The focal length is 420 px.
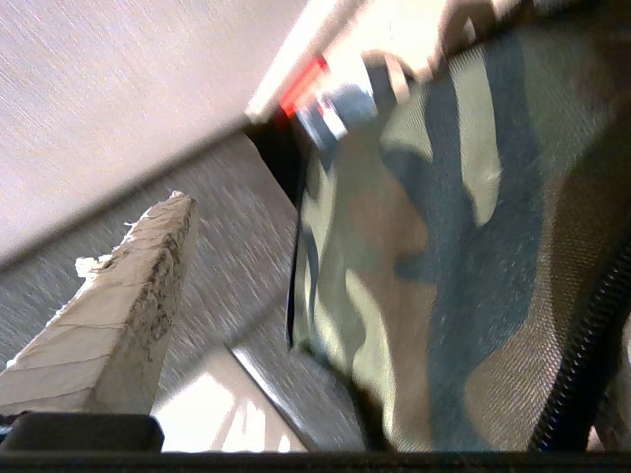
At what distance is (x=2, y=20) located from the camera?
18.3 cm

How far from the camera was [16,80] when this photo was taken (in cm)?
22.9

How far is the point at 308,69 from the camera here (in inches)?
21.95

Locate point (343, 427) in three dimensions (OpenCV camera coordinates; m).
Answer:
(0.047, 0.326, 0.718)

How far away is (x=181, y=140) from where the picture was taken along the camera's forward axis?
0.541 metres

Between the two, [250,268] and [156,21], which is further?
[250,268]

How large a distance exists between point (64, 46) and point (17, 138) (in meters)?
0.100

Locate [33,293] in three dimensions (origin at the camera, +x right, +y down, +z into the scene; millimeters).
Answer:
(-368, 75, 557)

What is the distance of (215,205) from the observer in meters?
0.641

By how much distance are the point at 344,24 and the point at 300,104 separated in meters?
0.222

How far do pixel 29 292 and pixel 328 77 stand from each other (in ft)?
1.586

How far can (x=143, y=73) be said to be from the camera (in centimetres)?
31.0

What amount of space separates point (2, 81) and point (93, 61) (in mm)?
50

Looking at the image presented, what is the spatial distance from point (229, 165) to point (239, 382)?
34.3 centimetres

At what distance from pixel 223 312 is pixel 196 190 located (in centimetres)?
18.5

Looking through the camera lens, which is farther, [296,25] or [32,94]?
[296,25]

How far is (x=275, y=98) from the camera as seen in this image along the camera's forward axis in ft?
2.017

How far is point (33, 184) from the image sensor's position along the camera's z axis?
0.388 meters

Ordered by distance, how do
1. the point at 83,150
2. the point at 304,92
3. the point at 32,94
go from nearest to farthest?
the point at 32,94, the point at 83,150, the point at 304,92

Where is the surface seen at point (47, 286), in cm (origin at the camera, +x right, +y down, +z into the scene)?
(-35.3, 6.6, 56.4)

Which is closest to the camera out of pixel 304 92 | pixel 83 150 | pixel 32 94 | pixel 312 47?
pixel 32 94

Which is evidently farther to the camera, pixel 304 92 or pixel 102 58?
pixel 304 92

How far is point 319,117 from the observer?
0.645 meters
